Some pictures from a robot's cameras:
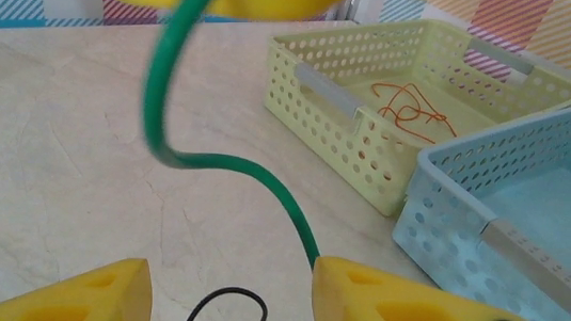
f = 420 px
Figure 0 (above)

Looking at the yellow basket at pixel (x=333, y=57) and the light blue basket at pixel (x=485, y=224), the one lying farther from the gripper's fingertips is the yellow basket.
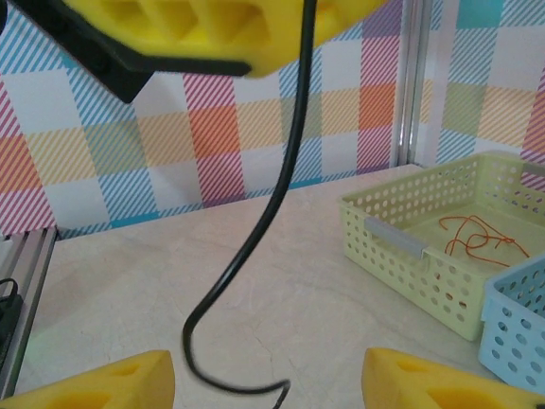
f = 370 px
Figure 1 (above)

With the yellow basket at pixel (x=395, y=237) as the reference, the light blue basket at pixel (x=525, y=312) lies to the right in the picture.
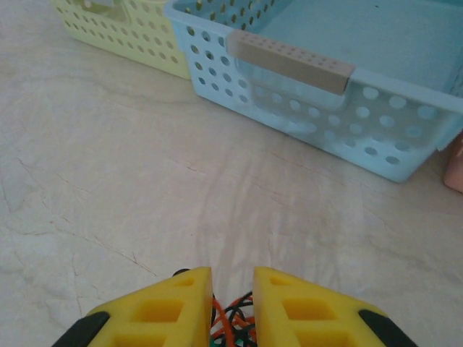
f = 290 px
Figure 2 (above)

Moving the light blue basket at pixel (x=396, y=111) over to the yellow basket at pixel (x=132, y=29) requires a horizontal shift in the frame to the left.
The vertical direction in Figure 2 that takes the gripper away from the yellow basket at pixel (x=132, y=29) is down.
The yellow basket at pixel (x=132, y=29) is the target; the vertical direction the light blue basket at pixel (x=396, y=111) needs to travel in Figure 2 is up.
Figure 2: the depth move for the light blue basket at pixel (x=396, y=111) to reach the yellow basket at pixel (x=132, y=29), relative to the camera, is farther
